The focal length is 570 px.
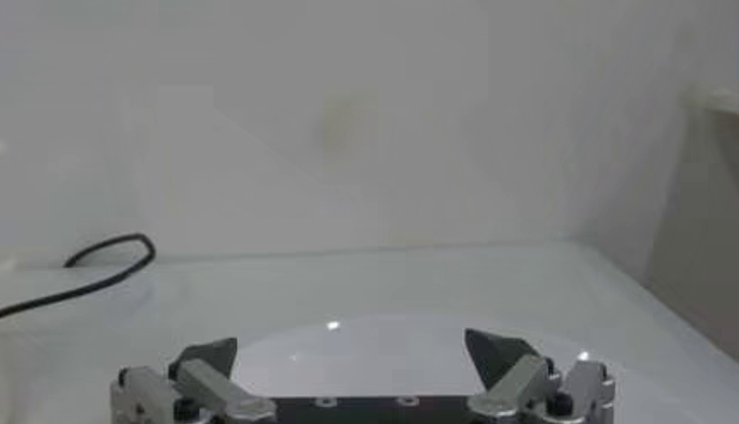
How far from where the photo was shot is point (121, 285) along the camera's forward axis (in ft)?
1.847

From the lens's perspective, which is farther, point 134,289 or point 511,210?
point 511,210

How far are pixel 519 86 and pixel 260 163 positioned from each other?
28.0cm

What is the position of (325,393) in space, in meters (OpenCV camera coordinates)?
(-0.029, 0.120, 0.372)

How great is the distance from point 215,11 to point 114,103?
142 mm

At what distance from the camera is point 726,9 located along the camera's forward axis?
1.921ft

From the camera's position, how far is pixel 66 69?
0.549 meters

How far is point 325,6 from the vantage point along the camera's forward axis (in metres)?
0.552

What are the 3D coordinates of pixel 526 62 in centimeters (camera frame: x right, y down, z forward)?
(15.8, -15.1, 58.5)

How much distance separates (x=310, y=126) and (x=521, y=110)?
0.220 meters

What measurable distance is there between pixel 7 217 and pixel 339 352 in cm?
43.1

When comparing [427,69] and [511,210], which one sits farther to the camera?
[511,210]

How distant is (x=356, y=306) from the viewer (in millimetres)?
510

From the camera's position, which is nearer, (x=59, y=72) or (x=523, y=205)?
(x=59, y=72)

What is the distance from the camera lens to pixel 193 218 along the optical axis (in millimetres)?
607

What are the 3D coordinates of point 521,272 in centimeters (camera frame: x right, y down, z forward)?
(15.0, 6.0, 57.4)

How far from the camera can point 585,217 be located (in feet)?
2.111

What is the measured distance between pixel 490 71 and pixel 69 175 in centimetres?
45.5

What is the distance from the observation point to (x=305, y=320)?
48.7 centimetres

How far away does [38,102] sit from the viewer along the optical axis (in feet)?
1.826

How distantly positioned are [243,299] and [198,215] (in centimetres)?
13.1
